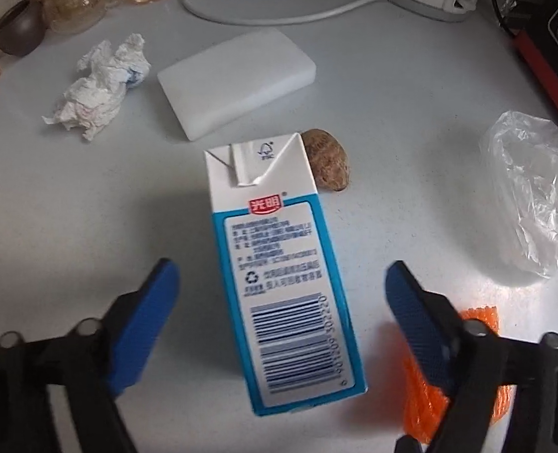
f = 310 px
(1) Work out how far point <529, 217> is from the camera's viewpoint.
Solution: 14.2cm
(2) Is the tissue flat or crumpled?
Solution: crumpled
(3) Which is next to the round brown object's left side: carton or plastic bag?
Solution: carton
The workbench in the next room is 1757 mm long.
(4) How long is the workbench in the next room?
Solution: 1757 mm
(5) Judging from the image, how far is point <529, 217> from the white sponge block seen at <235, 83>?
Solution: 21.0cm
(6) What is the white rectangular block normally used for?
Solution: wiping and cleaning surfaces
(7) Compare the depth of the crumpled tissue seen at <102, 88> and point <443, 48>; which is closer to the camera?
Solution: The crumpled tissue seen at <102, 88>
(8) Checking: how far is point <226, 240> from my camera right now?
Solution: 10.8cm
